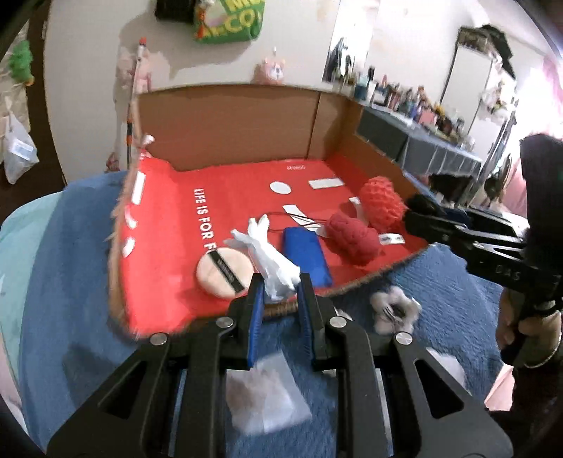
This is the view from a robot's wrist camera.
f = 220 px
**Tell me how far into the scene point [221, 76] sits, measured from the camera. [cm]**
Around 93.3 centimeters

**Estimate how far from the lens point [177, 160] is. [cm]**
Around 30.0 centimeters

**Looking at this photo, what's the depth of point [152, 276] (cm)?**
Around 16.5 centimeters

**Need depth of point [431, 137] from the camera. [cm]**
Around 92.3 centimeters

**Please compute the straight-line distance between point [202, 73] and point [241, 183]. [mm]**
Around 987 millimeters

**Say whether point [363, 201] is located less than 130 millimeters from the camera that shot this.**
No

